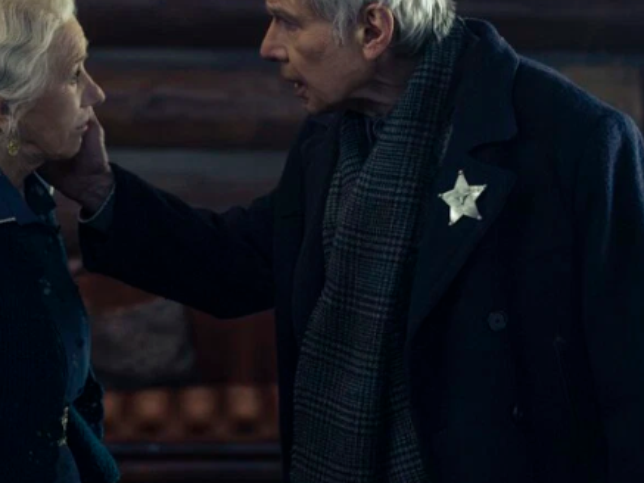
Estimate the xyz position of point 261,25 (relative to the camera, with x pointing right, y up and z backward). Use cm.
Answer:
(-22, 78, -1175)

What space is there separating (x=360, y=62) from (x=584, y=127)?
43 centimetres

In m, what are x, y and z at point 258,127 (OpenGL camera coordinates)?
(-0.23, 0.42, -11.92)

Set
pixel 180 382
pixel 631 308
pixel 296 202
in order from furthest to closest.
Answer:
pixel 180 382 → pixel 296 202 → pixel 631 308

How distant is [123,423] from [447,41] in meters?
5.54

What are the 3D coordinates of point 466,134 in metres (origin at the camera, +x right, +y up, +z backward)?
(0.21, 0.15, -4.66)

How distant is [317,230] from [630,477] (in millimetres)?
754

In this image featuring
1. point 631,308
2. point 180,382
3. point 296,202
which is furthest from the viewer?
point 180,382

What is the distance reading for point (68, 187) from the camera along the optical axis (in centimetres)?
534

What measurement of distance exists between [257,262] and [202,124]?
252 inches

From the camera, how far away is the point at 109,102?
1179cm

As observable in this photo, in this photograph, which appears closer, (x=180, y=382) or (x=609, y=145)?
(x=609, y=145)

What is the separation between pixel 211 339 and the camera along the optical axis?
37.6ft

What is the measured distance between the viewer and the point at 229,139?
12004 millimetres

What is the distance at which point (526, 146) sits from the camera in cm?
465

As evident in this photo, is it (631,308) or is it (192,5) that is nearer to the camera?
(631,308)

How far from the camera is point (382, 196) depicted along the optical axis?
4.81m

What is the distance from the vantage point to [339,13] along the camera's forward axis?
4.80 meters

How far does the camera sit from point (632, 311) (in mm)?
4514

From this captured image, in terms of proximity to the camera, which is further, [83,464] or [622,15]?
[622,15]

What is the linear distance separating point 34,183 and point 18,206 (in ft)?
1.14

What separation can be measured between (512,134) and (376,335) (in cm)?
37

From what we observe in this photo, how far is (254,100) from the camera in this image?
11.9 meters
